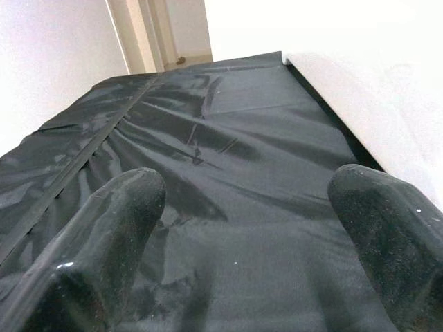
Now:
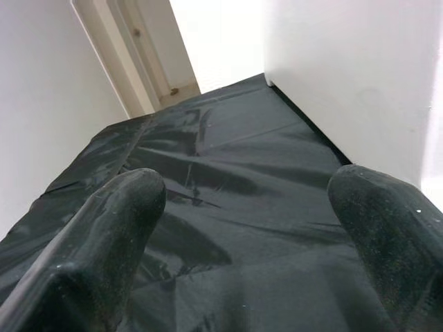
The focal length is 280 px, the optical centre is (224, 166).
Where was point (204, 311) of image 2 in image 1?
[194, 262]
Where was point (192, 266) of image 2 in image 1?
[186, 219]
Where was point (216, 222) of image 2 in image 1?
[215, 182]
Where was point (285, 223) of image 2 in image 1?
[284, 192]
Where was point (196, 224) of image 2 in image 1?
[195, 182]
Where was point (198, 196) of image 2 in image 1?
[199, 156]
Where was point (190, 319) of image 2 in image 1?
[180, 266]
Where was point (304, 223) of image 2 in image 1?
[302, 195]
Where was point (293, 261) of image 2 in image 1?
[287, 228]
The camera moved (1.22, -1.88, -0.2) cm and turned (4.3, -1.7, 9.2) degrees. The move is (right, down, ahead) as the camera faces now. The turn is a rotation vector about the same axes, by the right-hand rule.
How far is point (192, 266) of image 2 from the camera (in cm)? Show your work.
Match in image 1: (186, 219)
Lens distortion: small
Corrected for the turn = (186, 219) rotated by (-4.3, 1.7, -9.2) degrees = (205, 246)
Parallax in y = 246 − 266 = -20 px
Pixels from centre = 246 − 166 = 80 px
Depth = (focal length × move down − pixels from centre × move ahead) ÷ parallax = (280 × (-1.88) − 80 × (-0.2)) ÷ (-20) = (-526.4 − (-16)) ÷ (-20) = -510.4 ÷ (-20) = 25.5 cm
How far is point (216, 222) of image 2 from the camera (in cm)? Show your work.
Match in image 1: (215, 182)
Lens distortion: small
Corrected for the turn = (215, 182) rotated by (-4.3, 1.7, -9.2) degrees = (228, 204)
Parallax in y = 204 − 222 = -18 px
Pixels from centre = 204 − 166 = 38 px
Depth = (focal length × move down − pixels from centre × move ahead) ÷ parallax = (280 × (-1.88) − 38 × (-0.2)) ÷ (-18) = (-526.4 − (-7.6)) ÷ (-18) = -518.8 ÷ (-18) = 28.8 cm
